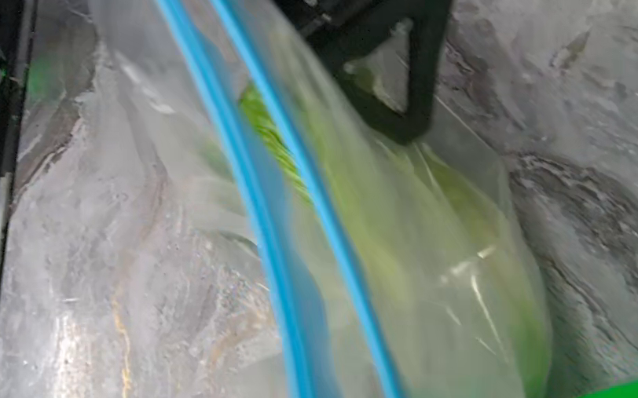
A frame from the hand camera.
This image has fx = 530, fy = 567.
Check whether the distance from the camera to the point at (x=562, y=32) exceeds 90 centimetres.
No
what depth is the point at (x=563, y=12) at
It's roughly 43.6 centimetres from the lens.
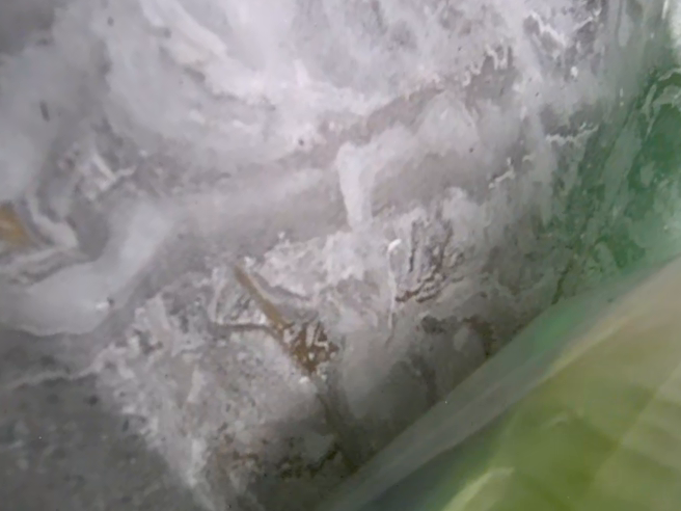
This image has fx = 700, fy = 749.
Check whether the distance from the camera to the point at (x=37, y=158) exceeds 20 centimetres.
No
what depth is the point at (x=176, y=205) at
It's roughly 9.0 centimetres from the lens.
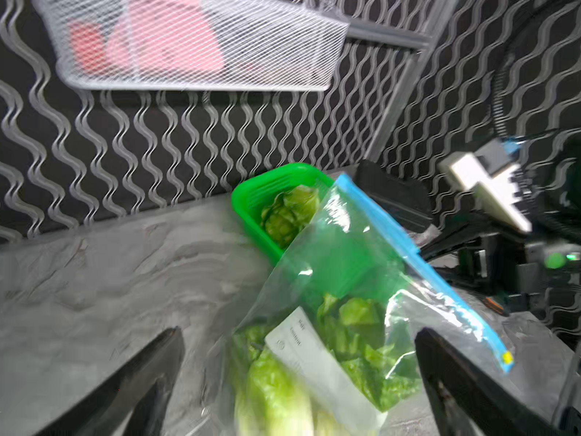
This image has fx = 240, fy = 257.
Check whether the distance from the camera to the white label near (x=308, y=355) exceeds 16 centimetres.
Yes
what depth is the point at (x=466, y=134) at
It's roughly 66.5 centimetres from the lens.
